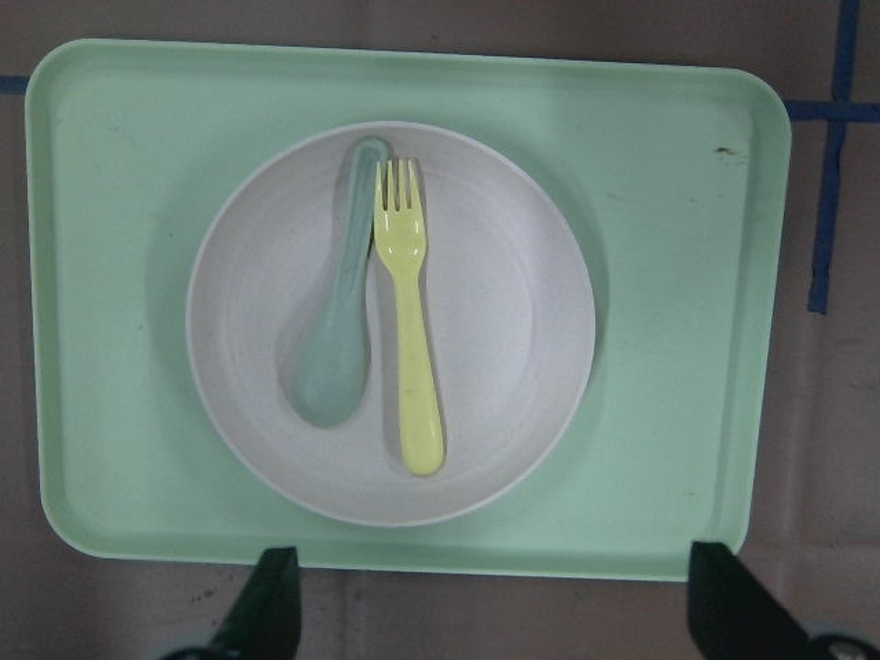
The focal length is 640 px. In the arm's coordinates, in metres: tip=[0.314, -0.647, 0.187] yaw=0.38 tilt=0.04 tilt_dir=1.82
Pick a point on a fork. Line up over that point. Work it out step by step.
Fork: at (399, 220)
Spot straight below the gripper: (464, 413)
Error right in the image ≈ -0.031 m
Error up in the image ≈ 0.102 m
Image right, in the arm's axes = (cos(yaw), sin(yaw)) = (cos(0.38), sin(0.38)) = (0.929, 0.371)
Image up, in the arm's axes = (-sin(yaw), cos(yaw)) = (-0.371, 0.929)
Move = error right × image right + error up × image up = -0.031 × (0.929, 0.371) + 0.102 × (-0.371, 0.929) = (-0.067, 0.083) m
Goal = tip + move = (0.314, -0.647) + (-0.067, 0.083) = (0.247, -0.564) m
Length of the move = √((-0.067)² + 0.083²) = 0.107 m
Lined up before the move (within 0.02 m)? 0.107 ≥ 0.02, so no
